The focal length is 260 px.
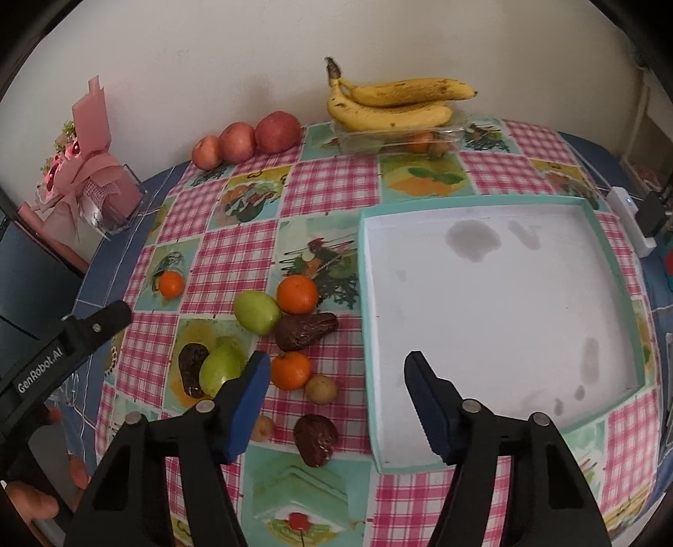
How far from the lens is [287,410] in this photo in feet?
0.665

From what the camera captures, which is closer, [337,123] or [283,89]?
[337,123]

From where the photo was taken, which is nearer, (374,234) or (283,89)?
(374,234)

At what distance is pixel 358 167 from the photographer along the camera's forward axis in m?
0.315

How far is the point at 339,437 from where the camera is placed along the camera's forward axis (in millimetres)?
184

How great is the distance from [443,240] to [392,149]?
15.9cm

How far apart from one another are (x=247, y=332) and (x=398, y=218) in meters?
0.189

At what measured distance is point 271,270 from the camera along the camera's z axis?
272mm

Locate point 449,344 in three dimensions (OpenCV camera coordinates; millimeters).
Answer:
(93, 45, 193)

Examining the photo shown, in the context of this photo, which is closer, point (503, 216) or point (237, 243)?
point (503, 216)

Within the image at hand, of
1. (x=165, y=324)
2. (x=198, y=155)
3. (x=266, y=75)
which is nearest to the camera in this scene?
(x=165, y=324)

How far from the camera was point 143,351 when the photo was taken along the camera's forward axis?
0.265m

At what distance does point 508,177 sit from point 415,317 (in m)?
0.231

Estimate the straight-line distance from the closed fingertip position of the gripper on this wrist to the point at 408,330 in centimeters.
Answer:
9.8

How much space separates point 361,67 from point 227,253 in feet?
1.186

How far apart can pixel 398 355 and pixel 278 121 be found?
373 mm

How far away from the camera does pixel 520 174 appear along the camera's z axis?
0.254 meters

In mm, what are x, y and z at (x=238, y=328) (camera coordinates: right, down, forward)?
(-99, 40, 249)

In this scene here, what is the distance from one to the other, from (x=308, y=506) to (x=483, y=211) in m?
0.323

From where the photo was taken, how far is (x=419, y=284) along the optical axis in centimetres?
22.1

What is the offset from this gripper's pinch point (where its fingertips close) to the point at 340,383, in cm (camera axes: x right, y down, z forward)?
(0.3, 4.2, 7.6)

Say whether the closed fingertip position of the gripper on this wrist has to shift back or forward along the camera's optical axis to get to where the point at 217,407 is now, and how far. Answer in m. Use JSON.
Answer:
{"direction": "back", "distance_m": 0.058}

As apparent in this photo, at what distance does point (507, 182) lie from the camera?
24.8 cm

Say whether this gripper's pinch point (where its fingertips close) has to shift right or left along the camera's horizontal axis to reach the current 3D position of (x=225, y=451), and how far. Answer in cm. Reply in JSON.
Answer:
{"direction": "left", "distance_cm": 3.3}

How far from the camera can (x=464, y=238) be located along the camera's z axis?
230 millimetres

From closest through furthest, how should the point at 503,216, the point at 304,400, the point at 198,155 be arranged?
1. the point at 304,400
2. the point at 503,216
3. the point at 198,155

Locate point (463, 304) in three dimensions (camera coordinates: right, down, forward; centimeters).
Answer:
(11.1, 1.3, 20.4)
